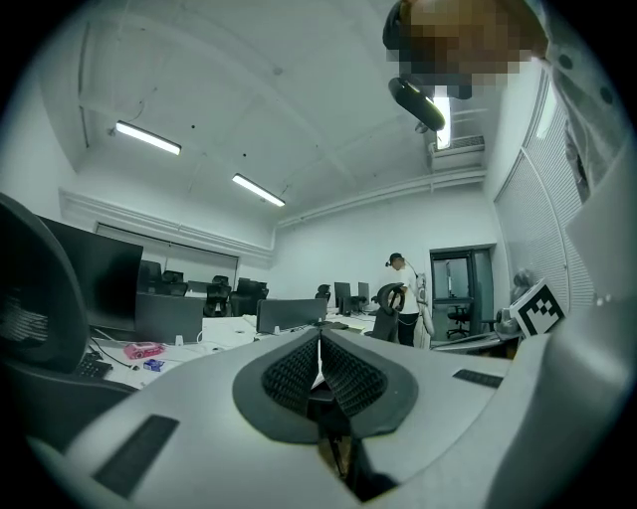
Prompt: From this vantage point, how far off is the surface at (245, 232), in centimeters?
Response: 362.4

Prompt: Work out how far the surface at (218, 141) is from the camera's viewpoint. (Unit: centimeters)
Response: 201.0

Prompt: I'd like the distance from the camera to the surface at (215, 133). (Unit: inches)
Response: 72.8

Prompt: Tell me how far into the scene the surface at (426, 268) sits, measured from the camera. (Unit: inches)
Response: 86.2

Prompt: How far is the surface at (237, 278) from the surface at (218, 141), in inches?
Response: 127.4

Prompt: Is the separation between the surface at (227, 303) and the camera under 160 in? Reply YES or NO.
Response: YES

